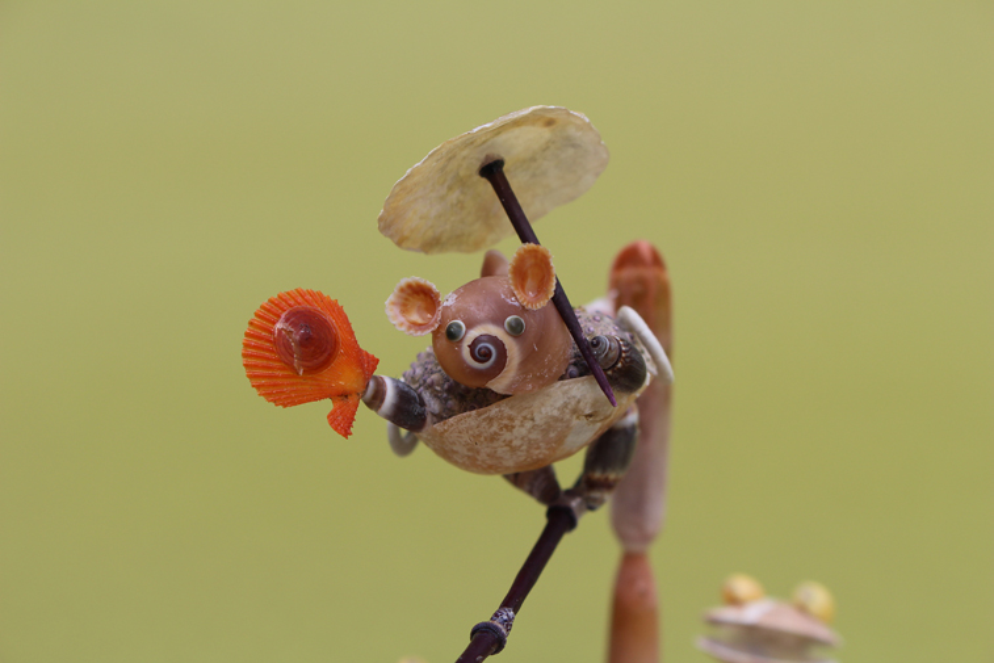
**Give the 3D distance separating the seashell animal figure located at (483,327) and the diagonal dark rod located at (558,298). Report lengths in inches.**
roughly 0.6 inches

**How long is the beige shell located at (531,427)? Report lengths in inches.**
roughly 1.5 inches

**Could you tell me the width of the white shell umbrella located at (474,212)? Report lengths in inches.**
roughly 1.6 inches

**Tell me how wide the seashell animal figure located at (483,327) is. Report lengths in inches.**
roughly 2.5 inches

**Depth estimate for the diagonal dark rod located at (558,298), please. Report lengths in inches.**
roughly 8.4 inches

